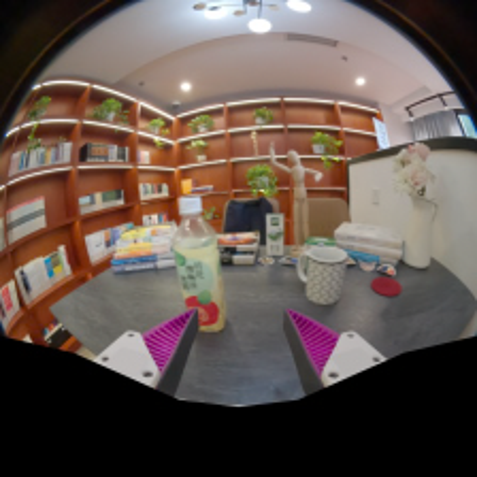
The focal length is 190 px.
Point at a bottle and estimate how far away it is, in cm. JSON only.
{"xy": [194, 243], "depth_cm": 23.3}
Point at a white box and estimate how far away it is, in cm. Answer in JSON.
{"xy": [275, 224], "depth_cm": 56.6}
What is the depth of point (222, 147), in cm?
246.1
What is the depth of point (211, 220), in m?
2.777
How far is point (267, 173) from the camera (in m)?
2.278
